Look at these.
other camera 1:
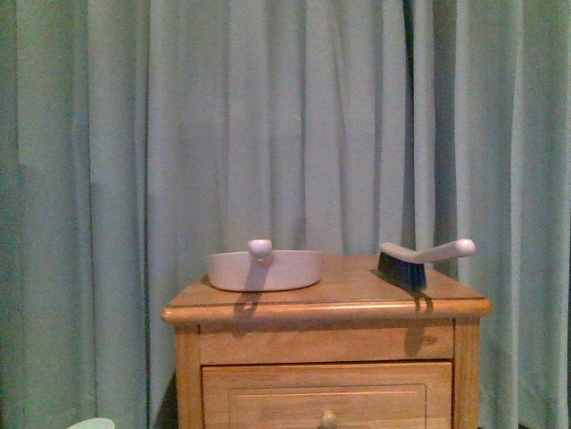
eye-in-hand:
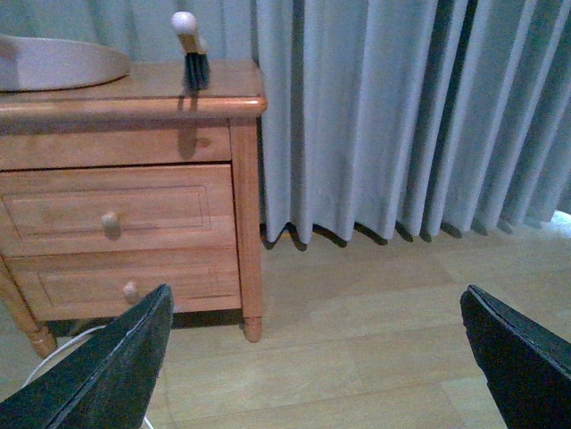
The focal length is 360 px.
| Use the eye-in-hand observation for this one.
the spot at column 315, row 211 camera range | 92.1 centimeters |
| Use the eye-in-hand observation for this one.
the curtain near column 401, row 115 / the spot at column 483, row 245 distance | 53.0 centimeters |
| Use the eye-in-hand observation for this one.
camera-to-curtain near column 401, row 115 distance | 82.4 centimeters |
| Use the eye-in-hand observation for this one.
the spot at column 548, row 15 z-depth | 76.0 centimeters |
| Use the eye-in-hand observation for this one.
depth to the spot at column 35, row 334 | 64.7 centimeters |
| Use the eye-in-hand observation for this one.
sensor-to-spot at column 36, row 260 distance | 56.7 centimeters |
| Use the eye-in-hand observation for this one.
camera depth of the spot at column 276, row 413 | 62.9 centimeters |
